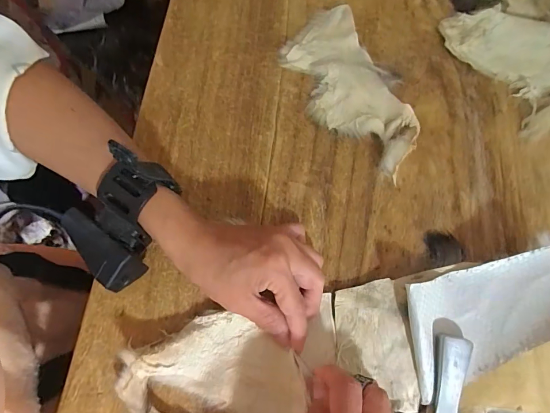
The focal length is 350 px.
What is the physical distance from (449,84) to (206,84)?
0.841 ft

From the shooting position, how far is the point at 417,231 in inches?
12.30

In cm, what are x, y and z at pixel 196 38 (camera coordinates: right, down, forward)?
(-8.1, -17.4, 37.1)

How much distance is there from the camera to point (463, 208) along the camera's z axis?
12.71 inches

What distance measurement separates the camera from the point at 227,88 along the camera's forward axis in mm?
356

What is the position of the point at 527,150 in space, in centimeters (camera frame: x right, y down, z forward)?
(26.2, -5.8, 35.3)

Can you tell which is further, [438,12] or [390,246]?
[438,12]

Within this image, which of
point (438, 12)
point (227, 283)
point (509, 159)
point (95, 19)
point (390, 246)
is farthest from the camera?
point (95, 19)

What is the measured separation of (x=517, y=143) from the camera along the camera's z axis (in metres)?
0.356

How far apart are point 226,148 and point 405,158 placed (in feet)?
0.560

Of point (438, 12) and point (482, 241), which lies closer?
point (482, 241)

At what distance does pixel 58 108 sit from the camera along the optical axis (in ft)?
0.845

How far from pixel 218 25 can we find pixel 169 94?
0.321 ft

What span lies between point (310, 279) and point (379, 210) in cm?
10.3

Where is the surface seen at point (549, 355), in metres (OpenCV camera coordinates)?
(0.209, 0.113, 0.254)

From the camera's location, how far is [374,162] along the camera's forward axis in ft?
1.092

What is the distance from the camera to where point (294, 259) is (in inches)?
10.04

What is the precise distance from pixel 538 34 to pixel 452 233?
250 mm

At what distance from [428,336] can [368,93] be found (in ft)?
0.753

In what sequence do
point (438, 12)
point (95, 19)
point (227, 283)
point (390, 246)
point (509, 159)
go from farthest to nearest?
1. point (95, 19)
2. point (438, 12)
3. point (509, 159)
4. point (390, 246)
5. point (227, 283)

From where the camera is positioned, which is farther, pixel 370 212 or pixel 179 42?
pixel 179 42

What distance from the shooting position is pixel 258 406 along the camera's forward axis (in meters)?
0.253

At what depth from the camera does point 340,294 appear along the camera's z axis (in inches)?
10.99
